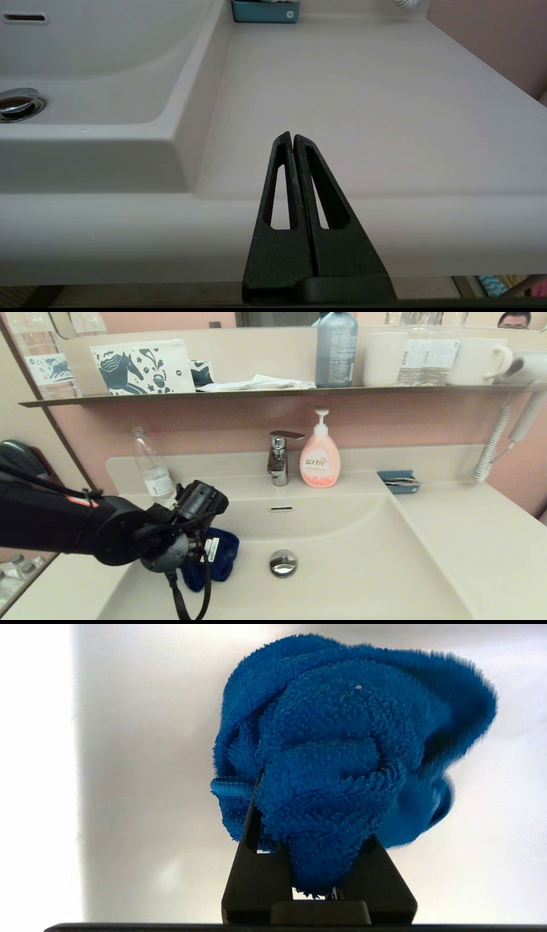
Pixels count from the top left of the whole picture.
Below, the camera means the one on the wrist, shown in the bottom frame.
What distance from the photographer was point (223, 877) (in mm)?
191

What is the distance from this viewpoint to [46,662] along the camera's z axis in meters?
0.184

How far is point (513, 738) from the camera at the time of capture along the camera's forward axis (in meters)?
0.178

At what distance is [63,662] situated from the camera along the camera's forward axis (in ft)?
0.607

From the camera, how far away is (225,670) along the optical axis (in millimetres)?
197
